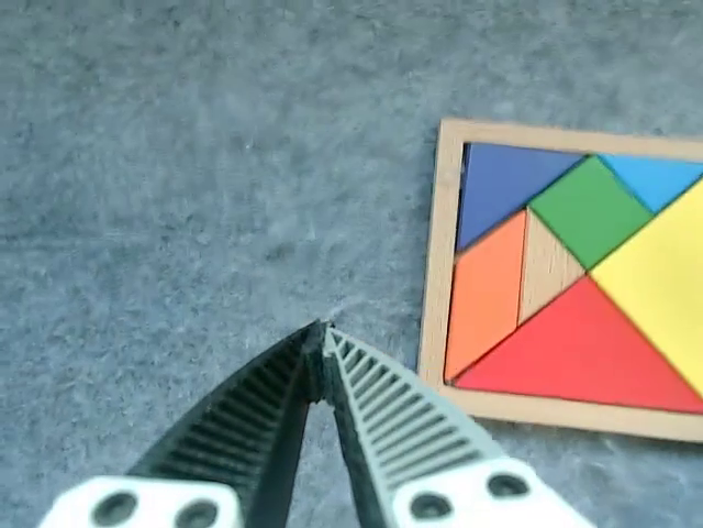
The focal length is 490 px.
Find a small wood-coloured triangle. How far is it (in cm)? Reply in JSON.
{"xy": [546, 272], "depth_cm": 19.8}
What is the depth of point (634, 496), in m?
0.188
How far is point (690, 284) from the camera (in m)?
0.194
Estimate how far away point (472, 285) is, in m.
0.199
